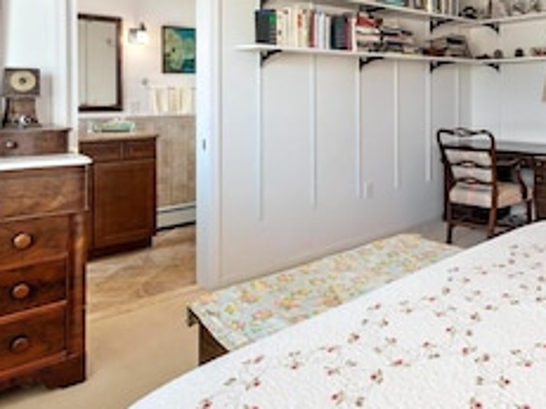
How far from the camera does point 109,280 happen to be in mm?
4048

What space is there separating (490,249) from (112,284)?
106 inches

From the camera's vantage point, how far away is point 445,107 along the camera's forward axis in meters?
4.82

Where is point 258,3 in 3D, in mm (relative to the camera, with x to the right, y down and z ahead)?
(-72, -1436, 3558)

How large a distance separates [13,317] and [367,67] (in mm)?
2919

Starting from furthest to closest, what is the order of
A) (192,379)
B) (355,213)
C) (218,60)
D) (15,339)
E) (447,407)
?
(355,213)
(218,60)
(15,339)
(192,379)
(447,407)

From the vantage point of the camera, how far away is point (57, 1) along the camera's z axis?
2.82m

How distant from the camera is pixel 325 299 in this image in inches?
86.0

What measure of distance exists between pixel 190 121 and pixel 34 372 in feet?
10.1

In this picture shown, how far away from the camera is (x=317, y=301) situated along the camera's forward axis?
2172 mm

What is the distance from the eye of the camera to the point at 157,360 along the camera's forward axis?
2873mm

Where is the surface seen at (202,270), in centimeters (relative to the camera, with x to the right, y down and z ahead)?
(-39, 37, 375)

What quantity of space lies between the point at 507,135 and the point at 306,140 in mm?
2175

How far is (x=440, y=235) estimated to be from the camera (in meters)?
4.56

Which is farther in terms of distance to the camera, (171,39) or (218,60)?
(171,39)

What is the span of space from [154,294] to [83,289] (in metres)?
1.10

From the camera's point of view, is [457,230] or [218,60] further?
[457,230]

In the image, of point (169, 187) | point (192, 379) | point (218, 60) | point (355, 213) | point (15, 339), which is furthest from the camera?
point (169, 187)

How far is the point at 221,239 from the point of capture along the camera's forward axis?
3.67m

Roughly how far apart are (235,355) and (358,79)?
3133 millimetres

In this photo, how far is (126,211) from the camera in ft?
14.8

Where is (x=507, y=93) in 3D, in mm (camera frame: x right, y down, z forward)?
(2317, -1085, 4634)

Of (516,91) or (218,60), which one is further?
(516,91)
